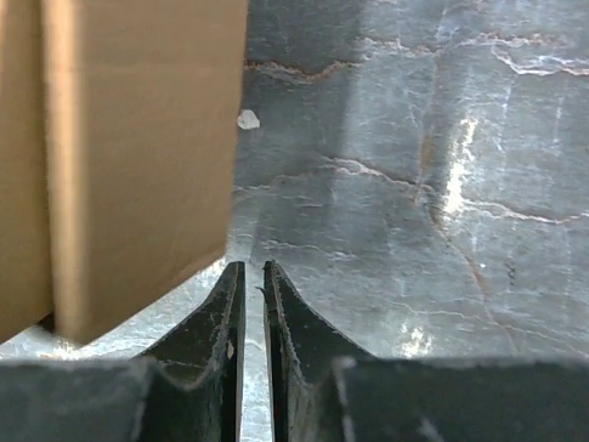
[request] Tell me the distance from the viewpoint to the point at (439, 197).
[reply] Approximately 14.1 centimeters.
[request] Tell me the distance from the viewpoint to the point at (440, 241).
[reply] Approximately 14.5 centimeters.
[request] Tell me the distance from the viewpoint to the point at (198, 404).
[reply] Approximately 4.8 centimeters.
